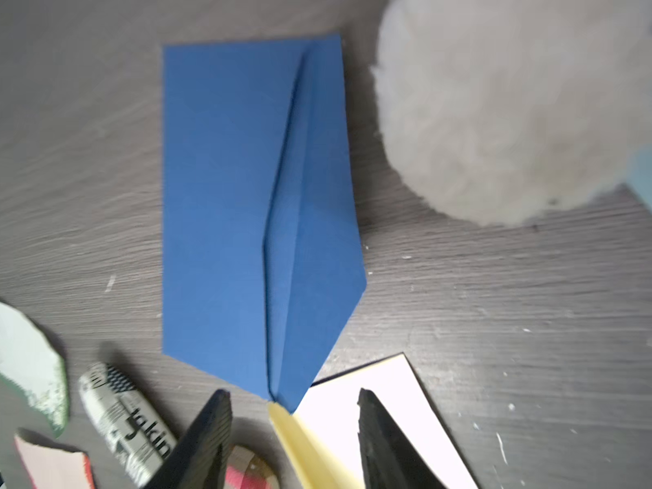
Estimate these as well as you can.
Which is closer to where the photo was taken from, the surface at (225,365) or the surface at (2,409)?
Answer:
surface at (225,365)
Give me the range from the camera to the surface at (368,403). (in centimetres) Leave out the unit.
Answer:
8.3
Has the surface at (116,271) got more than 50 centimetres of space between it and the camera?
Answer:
No
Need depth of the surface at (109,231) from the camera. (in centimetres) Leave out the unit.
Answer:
22.0
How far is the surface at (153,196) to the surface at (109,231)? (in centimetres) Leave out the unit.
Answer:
6.4
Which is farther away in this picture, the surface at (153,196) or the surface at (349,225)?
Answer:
surface at (153,196)
